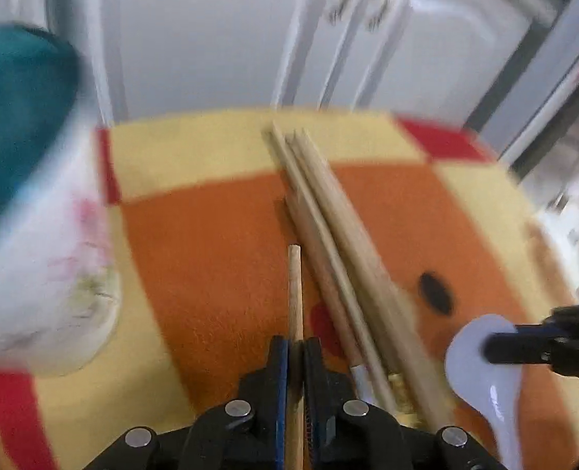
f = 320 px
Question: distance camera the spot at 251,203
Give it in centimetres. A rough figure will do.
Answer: about 21 cm

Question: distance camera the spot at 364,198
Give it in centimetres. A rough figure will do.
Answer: about 23 cm

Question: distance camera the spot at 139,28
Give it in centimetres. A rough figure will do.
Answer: about 33 cm

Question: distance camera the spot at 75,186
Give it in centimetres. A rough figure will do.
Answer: about 8 cm

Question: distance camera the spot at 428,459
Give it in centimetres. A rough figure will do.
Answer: about 6 cm

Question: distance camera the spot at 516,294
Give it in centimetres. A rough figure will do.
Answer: about 22 cm

